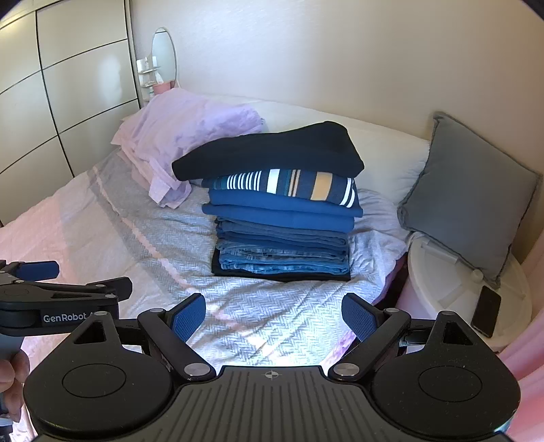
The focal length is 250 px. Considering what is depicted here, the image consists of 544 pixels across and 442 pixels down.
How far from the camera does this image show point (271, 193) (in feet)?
1.684

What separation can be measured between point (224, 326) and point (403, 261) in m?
0.570

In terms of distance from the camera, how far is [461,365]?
4.9cm

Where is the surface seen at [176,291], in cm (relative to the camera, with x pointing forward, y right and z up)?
(59.8, -24.9, -13.7)

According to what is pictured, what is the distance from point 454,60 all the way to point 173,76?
1.732 m

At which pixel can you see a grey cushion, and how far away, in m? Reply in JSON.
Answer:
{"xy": [466, 190], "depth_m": 0.594}

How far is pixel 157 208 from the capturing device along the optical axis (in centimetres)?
83.6

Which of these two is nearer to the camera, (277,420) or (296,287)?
(277,420)

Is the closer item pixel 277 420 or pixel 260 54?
pixel 277 420

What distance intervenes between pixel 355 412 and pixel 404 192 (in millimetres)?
818

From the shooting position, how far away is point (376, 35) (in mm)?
626

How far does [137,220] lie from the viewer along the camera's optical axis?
791mm

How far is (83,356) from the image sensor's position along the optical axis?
0.167 ft

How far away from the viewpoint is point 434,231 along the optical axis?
26.92 inches

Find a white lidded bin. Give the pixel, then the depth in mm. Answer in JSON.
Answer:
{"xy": [452, 289], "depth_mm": 582}

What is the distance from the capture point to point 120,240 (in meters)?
0.743

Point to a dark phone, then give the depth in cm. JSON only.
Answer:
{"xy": [487, 316], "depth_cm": 48.0}

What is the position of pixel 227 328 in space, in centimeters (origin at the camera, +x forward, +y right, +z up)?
(51.4, -10.2, -19.5)

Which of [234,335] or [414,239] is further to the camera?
[414,239]

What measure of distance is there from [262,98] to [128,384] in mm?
1297
